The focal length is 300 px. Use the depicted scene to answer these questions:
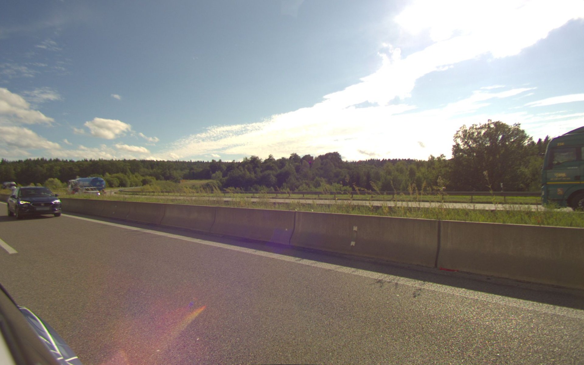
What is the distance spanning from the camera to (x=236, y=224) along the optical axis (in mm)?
9321

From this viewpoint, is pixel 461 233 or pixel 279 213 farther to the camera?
pixel 279 213

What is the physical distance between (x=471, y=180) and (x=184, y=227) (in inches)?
2386

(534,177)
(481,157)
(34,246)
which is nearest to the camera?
(34,246)

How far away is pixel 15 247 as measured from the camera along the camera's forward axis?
7.97m

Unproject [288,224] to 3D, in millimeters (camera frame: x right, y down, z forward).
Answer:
(33, 1093, 8005)

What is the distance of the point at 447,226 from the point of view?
5508 mm

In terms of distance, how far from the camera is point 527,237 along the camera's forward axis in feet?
15.6

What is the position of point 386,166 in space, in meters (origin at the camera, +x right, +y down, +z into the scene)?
(25.85, -3.67, 79.14)

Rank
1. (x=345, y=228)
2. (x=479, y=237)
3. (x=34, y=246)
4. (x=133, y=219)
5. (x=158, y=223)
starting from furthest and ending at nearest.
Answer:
1. (x=133, y=219)
2. (x=158, y=223)
3. (x=34, y=246)
4. (x=345, y=228)
5. (x=479, y=237)

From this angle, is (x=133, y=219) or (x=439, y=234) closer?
(x=439, y=234)

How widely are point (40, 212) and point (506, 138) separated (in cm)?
6415

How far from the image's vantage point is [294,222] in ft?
25.7

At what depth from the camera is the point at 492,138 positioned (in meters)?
54.5

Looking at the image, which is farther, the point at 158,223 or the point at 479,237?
the point at 158,223

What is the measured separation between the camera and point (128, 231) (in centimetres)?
1050

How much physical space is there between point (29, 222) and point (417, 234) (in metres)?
17.3

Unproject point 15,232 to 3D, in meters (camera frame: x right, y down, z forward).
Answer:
(-9.74, 1.79, 10.88)

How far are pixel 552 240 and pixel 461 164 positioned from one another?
6062 cm

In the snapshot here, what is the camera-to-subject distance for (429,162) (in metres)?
77.1

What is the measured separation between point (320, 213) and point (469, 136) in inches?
2452

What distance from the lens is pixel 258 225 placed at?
8678 millimetres

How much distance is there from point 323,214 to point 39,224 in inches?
531
